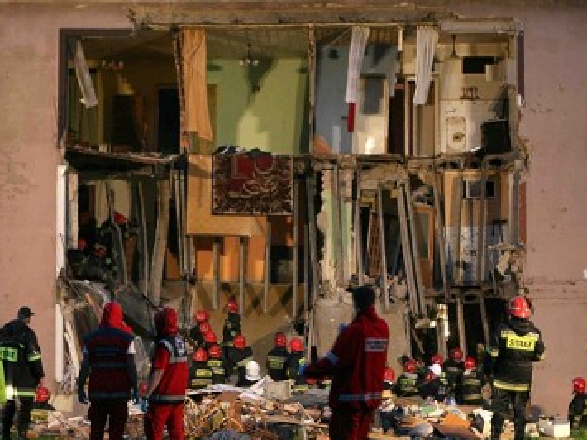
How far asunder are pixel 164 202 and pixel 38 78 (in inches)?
153

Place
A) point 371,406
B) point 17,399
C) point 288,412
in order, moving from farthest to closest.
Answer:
point 288,412, point 17,399, point 371,406

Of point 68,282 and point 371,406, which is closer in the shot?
point 371,406

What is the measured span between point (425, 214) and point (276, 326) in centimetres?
428

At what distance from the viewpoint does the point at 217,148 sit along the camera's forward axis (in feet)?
99.3

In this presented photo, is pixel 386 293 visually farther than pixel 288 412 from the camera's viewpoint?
Yes

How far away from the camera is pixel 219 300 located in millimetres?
30524

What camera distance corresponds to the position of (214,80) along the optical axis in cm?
3166

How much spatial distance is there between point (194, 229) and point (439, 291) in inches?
219

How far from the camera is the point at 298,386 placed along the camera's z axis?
25.9m

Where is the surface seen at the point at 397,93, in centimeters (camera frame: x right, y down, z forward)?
(244, -296, 3147)

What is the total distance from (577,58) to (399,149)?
4.92 metres

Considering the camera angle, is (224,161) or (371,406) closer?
(371,406)

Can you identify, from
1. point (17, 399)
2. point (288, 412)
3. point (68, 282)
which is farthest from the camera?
point (68, 282)

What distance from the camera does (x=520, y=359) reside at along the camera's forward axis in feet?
61.0

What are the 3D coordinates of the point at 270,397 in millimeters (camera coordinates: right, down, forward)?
(-419, 3205, 24297)

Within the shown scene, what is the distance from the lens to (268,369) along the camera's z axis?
26557 millimetres

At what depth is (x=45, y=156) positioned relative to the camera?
93.8 feet

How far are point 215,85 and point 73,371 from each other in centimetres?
795

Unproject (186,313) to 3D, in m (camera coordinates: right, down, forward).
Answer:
(-2.38, 2.07, 29.78)

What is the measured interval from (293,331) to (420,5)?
7556 millimetres

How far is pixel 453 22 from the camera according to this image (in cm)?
2844

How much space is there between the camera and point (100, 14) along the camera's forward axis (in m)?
28.8
